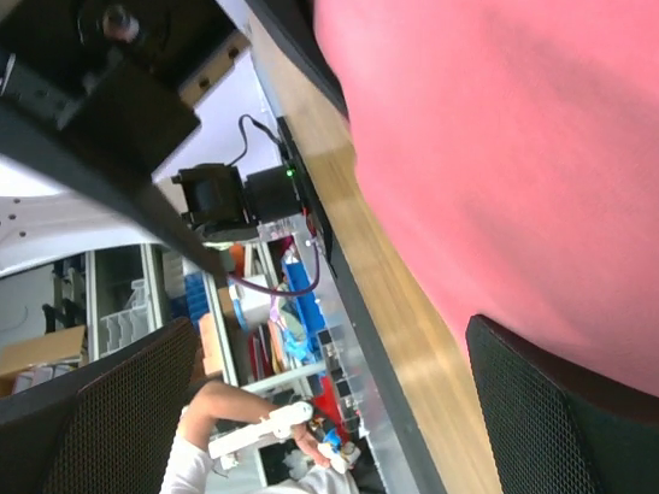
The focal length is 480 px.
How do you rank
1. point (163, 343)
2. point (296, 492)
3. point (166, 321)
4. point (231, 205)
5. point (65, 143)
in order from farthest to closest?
1. point (166, 321)
2. point (296, 492)
3. point (231, 205)
4. point (65, 143)
5. point (163, 343)

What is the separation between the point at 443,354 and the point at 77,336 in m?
2.526

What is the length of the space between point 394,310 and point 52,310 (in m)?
2.654

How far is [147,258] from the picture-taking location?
261.7 cm

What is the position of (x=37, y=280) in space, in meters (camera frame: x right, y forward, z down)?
(-1.554, 2.571, 0.178)

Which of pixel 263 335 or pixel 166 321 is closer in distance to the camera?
pixel 263 335

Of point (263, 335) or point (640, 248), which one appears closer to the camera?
point (640, 248)

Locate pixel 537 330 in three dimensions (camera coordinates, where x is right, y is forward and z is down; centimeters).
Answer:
(5.4, 12.0, 2.2)

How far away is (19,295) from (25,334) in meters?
0.221

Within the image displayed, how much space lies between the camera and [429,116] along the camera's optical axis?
13.5 centimetres

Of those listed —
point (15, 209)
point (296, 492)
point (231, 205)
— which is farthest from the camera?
point (296, 492)

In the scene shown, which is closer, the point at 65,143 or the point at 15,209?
the point at 65,143

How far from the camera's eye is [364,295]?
41.3 cm

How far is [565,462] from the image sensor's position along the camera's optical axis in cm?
8.1

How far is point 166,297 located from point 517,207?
2634 millimetres

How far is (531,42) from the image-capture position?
3.49 inches

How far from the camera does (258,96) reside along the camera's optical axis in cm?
79.0

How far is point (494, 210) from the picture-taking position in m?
0.122

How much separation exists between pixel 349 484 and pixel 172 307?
1.707 metres

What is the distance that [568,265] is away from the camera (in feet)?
0.328

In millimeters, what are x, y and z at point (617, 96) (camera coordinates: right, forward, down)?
(45, 74, -24)

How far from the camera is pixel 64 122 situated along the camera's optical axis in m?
0.196
